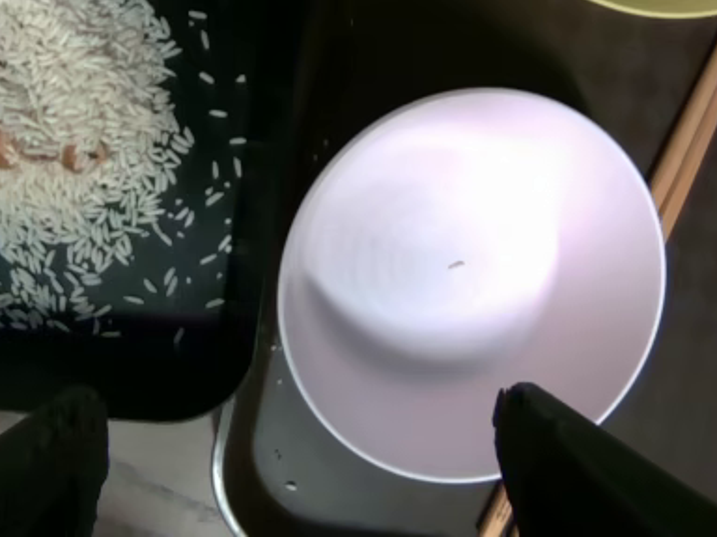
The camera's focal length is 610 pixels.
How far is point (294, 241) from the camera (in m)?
0.177
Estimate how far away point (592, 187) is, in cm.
19.2
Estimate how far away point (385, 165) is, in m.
0.212
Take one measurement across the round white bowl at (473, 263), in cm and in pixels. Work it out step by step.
Actual size ≈ 11.9 cm
Opposite edges: (295, 377), (645, 184)
Size in pixels = √((645 − 295)² + (377 − 184)²) = 400 px
